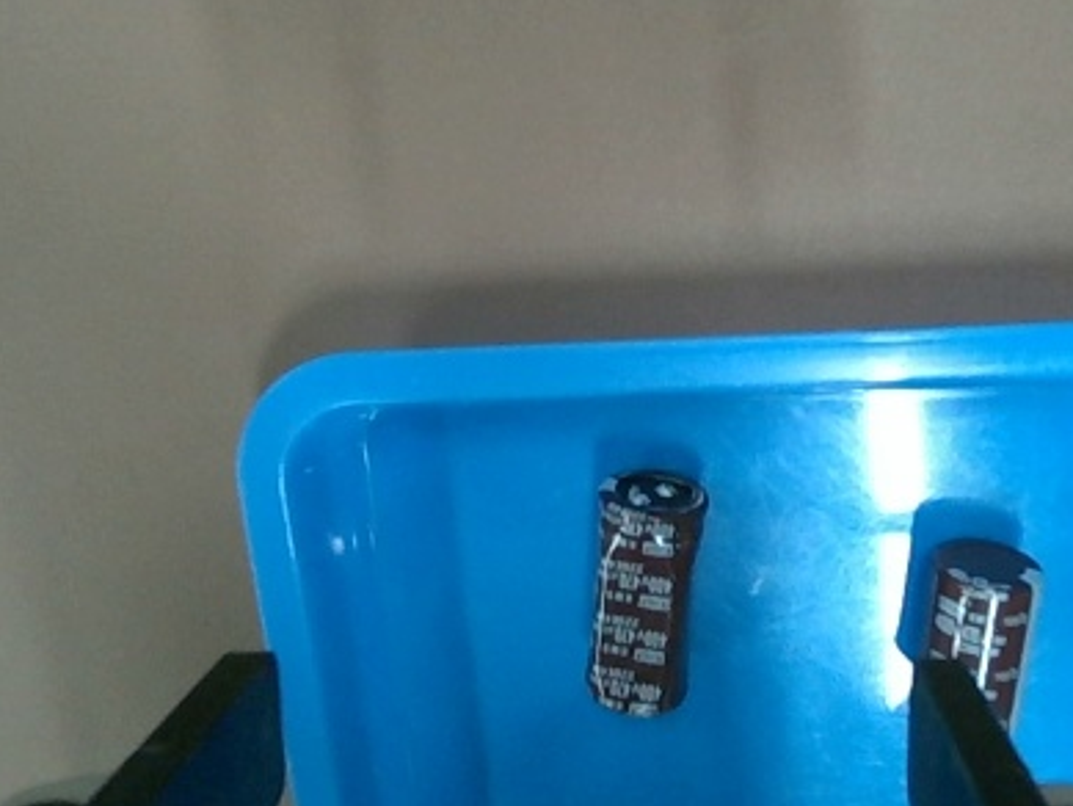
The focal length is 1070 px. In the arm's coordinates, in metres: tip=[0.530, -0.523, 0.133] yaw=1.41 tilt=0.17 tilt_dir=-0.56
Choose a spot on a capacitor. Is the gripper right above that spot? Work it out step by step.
Capacitor: at (649, 512)
Where the gripper would land: (658, 411)
Gap right in the image ~ 0.000 m
Gap up in the image ~ -0.017 m
Image right, in the arm's axes = (cos(yaw), sin(yaw)) = (cos(1.41), sin(1.41)) = (0.160, 0.987)
Image up, in the arm's axes = (-sin(yaw), cos(yaw)) = (-0.987, 0.160)
Move = gap right * image right + gap up * image up = 0.000 * (0.160, 0.987) + (-0.017) * (-0.987, 0.160) = (0.017, -0.003) m
Goal = tip + move = (0.530, -0.523) + (0.017, -0.003) = (0.547, -0.526) m
Length of the move = sqrt(0.017**2 + (-0.003)**2) = 0.017 m
Lined up (within 0.02 m)? 0.017 < 0.02, so yes
